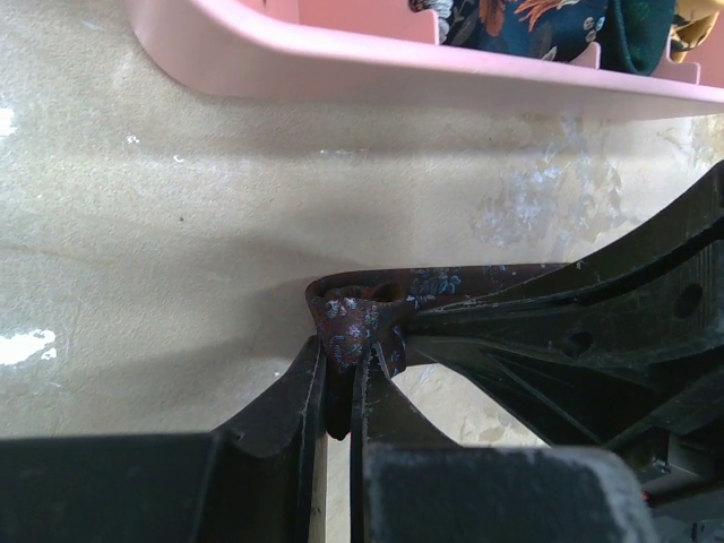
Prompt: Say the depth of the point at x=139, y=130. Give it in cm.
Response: 13.8 centimeters

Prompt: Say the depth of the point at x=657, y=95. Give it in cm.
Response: 13.5 centimeters

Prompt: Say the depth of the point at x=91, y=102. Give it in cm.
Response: 13.1 centimeters

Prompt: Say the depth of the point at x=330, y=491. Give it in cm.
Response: 19.6 centimeters

